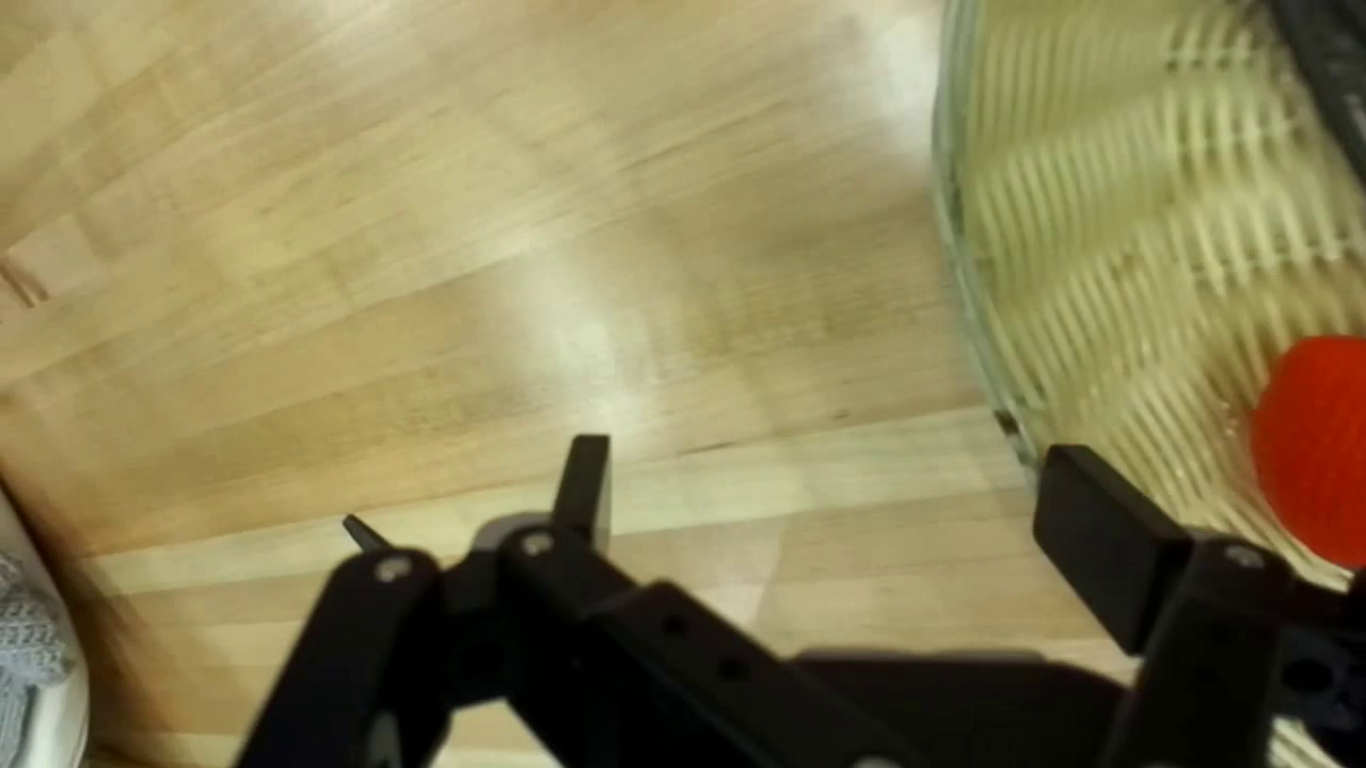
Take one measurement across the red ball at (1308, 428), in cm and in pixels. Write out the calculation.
Physical span ≈ 4.5 cm
Endpoints: (1308, 338), (1308, 547)
Span in the image = 547 - 338 = 209 px
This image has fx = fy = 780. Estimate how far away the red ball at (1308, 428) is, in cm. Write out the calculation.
Distance from the camera = focal length * physical span / span in the image = 780 * 4.5 / 209 = 16.8 cm
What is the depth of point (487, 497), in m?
0.301
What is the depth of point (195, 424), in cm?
35.5
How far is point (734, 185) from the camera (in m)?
0.211
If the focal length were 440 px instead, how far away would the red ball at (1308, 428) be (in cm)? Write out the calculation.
Distance from the camera = focal length * physical span / span in the image = 440 * 4.5 / 209 = 9.5 cm
